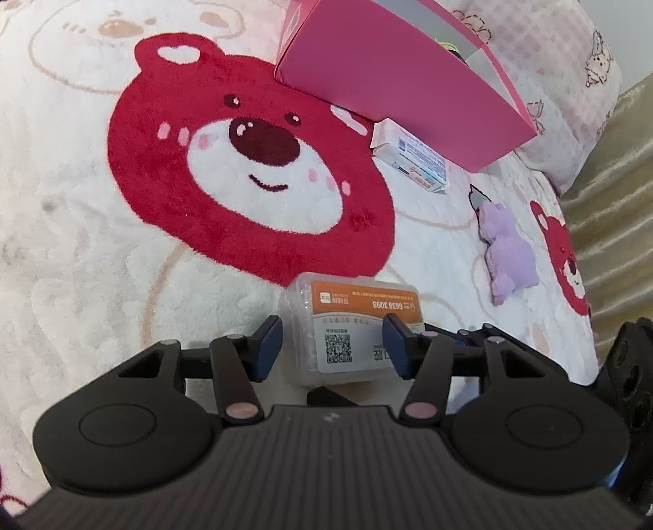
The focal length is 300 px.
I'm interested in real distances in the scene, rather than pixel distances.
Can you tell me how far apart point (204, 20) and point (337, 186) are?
22.8 centimetres

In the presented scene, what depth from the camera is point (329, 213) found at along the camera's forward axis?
21.2cm

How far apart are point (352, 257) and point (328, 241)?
1.9cm

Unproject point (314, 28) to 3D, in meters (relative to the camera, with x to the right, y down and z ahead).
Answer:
(-0.011, -0.169, 0.185)

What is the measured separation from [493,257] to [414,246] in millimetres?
107

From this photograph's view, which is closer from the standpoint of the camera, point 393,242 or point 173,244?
point 173,244

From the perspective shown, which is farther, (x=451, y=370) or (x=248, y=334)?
(x=248, y=334)

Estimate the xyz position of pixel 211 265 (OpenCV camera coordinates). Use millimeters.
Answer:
(-61, 7, 149)

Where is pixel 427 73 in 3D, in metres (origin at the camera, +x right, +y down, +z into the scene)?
(0.086, -0.154, 0.223)

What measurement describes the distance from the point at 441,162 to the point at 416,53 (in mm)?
121

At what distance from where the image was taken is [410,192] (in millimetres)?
273

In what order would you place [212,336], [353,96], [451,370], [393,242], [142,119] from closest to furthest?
[451,370], [212,336], [142,119], [393,242], [353,96]

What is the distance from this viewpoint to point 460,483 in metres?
0.038

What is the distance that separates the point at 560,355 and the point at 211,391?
1.385 ft

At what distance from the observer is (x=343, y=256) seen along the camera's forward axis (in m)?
0.203

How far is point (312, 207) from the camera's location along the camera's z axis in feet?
0.674

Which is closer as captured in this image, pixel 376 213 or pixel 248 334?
pixel 248 334

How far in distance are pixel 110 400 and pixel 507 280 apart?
12.21 inches

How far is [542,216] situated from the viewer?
454 mm

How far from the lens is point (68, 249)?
0.109m

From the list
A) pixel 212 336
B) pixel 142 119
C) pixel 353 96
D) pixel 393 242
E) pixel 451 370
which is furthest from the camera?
pixel 353 96

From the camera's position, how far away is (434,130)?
0.293 meters

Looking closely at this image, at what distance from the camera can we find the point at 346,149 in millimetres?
246
